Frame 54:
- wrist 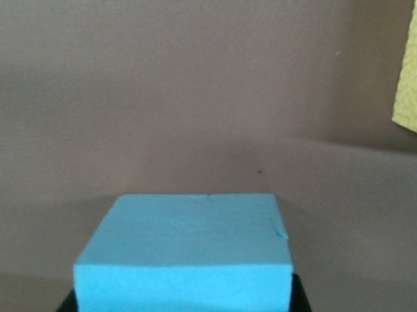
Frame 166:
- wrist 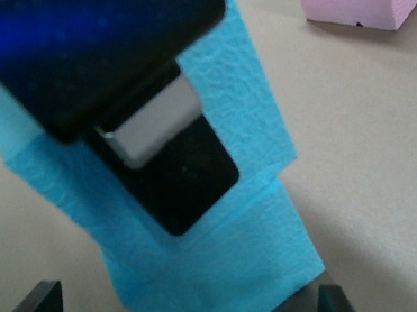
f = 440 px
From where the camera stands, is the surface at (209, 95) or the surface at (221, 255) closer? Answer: Checking the surface at (209, 95) against the surface at (221, 255), the one with less depth is the surface at (209, 95).
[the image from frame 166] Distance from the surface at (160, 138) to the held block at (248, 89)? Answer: A straight line from the held block at (248, 89) to the surface at (160, 138) would be 3.1 centimetres long.
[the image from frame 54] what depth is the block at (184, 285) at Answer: Along the camera's viewing axis, the block at (184, 285) is 12.0 centimetres out.
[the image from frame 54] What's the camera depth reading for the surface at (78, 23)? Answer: The surface at (78, 23) appears at a camera distance of 16.1 centimetres.
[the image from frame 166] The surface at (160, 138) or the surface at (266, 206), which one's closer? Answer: Of the surface at (266, 206) and the surface at (160, 138), the camera is closer to the surface at (160, 138).
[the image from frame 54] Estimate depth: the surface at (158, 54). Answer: In camera coordinates, the surface at (158, 54) has a depth of 16.3 centimetres.
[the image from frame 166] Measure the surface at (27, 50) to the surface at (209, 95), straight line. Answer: The distance of the surface at (27, 50) from the surface at (209, 95) is about 4.8 centimetres.
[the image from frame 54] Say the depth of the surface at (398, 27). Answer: Relative to the camera, the surface at (398, 27) sits at a depth of 15.5 centimetres.
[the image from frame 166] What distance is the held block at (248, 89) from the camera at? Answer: By my estimate, the held block at (248, 89) is 11.3 centimetres from the camera.
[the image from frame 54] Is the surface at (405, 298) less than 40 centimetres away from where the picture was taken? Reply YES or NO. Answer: YES
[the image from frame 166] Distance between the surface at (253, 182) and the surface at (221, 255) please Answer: Measured in 3D, the distance from the surface at (253, 182) to the surface at (221, 255) is 2.8 centimetres.
